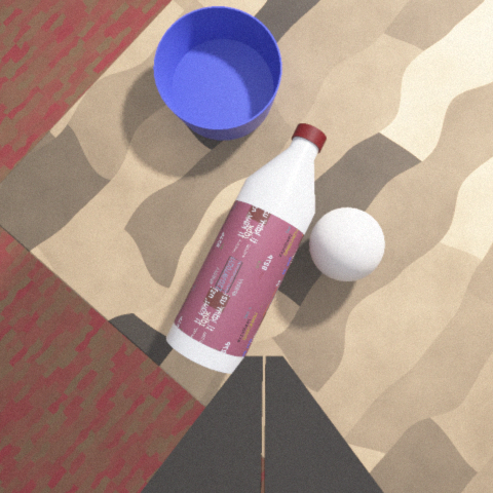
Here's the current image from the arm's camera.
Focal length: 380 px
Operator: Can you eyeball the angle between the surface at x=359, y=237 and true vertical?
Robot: 80 degrees
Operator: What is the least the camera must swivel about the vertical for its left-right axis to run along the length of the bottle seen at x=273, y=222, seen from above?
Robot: 64 degrees
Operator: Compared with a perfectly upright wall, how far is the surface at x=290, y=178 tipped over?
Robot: 63 degrees
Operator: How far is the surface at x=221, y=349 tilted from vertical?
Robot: 67 degrees
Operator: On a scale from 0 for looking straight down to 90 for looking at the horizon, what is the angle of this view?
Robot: 5 degrees
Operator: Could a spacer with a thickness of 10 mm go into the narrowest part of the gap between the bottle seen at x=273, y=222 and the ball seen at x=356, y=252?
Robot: no
